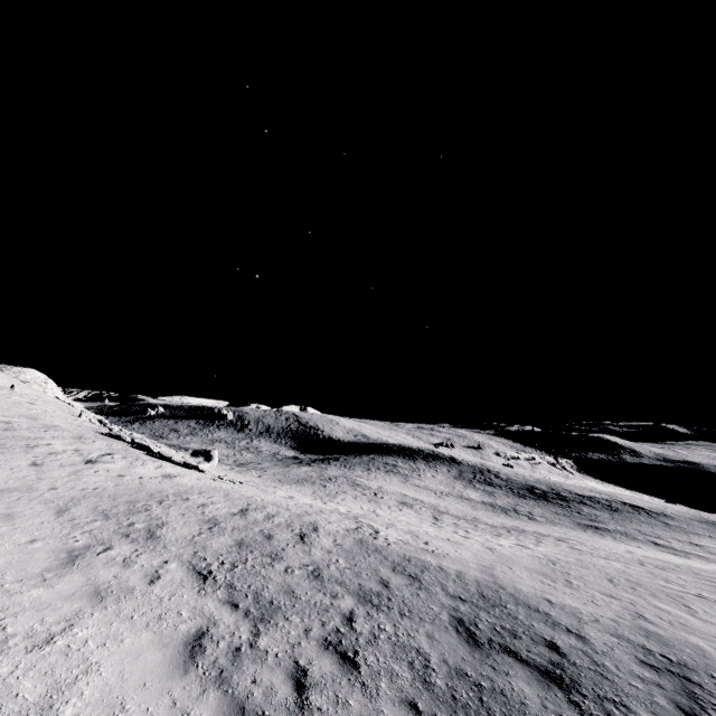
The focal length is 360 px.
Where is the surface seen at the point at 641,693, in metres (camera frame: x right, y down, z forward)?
(5.53, 6.54, 6.98)

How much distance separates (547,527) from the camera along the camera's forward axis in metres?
37.7

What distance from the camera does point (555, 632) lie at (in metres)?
8.64

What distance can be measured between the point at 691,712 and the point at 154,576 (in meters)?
11.1

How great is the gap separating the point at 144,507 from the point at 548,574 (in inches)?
565

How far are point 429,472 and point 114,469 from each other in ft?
191

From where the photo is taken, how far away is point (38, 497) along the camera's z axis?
10.6 meters

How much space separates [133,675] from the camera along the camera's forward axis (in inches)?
223

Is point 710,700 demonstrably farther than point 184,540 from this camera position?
No

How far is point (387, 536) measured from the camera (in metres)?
14.6

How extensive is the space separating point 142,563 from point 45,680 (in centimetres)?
353

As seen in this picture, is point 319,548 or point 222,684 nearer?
point 222,684

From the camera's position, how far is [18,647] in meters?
5.66

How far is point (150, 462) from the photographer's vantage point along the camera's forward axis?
18.0m

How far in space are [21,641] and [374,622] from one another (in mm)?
6386

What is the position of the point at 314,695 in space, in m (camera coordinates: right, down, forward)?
(-0.72, 5.61, 5.95)

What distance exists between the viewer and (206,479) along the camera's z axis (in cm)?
1839

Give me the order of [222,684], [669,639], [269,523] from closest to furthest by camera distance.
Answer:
[222,684] < [669,639] < [269,523]

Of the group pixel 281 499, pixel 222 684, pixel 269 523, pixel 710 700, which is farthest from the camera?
pixel 281 499

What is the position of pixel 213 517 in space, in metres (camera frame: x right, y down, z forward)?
(-5.08, 5.59, 12.56)

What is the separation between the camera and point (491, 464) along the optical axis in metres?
79.4

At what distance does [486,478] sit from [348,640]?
66189mm

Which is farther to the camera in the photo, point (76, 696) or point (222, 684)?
point (222, 684)
